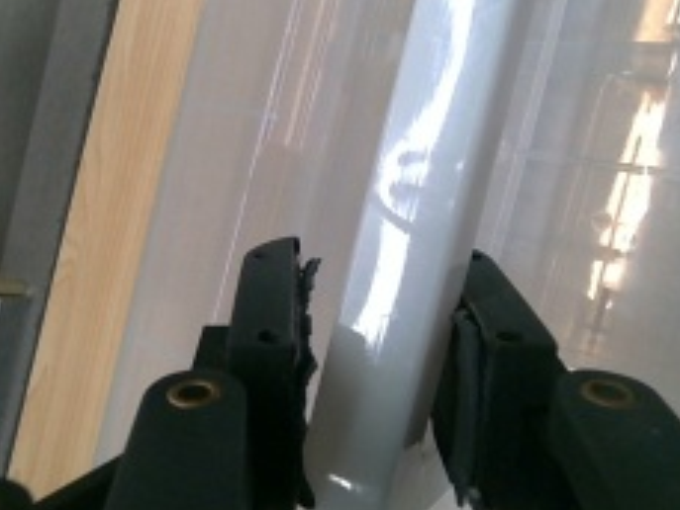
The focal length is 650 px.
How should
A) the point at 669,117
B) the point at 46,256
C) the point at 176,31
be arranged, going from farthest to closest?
1. the point at 46,256
2. the point at 176,31
3. the point at 669,117

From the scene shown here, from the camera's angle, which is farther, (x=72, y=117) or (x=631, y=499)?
(x=72, y=117)

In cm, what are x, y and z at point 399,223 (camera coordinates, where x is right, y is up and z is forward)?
(0.8, 0.4, 9.3)

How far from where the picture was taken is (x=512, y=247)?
0.297 meters

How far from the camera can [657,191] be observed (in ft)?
0.900

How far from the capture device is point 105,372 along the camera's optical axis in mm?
430

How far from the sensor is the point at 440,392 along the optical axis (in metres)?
0.100

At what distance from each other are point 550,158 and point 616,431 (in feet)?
0.781

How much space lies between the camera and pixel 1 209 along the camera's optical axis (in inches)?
60.55

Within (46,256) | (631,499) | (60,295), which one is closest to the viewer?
(631,499)

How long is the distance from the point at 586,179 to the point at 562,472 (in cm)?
23.1

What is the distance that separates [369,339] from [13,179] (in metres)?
1.657

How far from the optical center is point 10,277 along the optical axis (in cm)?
148.1

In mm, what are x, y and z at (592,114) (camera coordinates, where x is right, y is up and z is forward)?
(109, 61, 286)

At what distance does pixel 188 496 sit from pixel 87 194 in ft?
1.437

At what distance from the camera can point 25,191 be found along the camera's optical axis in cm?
149.7

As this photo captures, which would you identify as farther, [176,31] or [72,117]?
[72,117]

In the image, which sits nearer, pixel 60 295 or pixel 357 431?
pixel 357 431

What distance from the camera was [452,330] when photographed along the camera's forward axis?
0.314 ft

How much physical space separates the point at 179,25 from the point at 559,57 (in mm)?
254

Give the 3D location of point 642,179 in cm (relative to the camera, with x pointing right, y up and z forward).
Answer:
(12.5, 3.2, 27.6)

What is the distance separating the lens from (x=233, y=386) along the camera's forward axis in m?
0.078

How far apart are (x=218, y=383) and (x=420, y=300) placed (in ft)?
0.101
